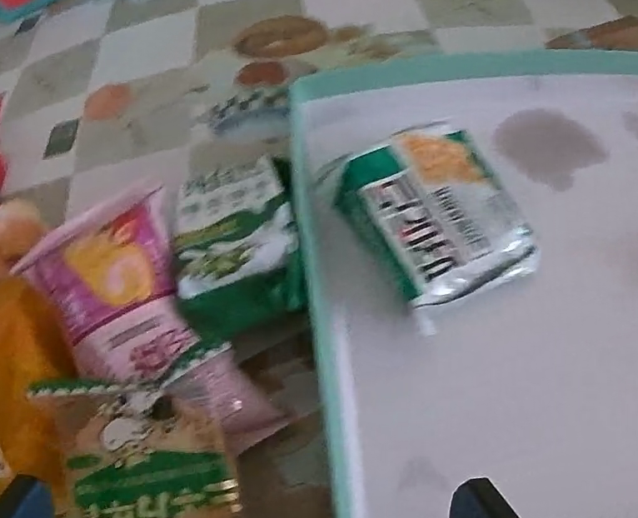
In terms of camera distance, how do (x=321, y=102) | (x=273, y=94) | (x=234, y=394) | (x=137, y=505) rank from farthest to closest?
(x=273, y=94)
(x=321, y=102)
(x=234, y=394)
(x=137, y=505)

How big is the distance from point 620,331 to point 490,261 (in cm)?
6.4

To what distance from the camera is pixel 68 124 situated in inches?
10.35

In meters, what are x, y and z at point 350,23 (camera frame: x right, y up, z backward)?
(0.021, 0.134, -0.269)

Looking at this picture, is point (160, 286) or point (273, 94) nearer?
point (160, 286)

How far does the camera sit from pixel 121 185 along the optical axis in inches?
9.21

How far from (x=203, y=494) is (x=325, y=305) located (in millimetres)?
75

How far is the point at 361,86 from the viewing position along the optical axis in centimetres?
21.5

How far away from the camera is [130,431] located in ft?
0.404

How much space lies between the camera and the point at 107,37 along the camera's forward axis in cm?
30.0

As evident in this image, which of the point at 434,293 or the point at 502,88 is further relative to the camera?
the point at 502,88

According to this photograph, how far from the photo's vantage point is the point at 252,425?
16.2 centimetres

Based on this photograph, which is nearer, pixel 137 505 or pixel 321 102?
pixel 137 505

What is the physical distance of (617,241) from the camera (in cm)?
19.0

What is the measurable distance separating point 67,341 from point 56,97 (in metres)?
0.196

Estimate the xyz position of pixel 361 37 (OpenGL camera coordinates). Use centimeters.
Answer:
(2.6, 12.2, -26.2)

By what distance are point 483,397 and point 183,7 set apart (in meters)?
0.290

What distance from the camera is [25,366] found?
0.148 m

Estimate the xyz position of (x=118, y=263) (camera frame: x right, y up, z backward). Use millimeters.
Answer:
(-65, 0, -158)

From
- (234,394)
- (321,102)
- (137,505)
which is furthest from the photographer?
(321,102)

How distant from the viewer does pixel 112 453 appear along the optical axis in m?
0.121

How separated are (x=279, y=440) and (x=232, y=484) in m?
0.049

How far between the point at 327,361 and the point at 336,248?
57mm
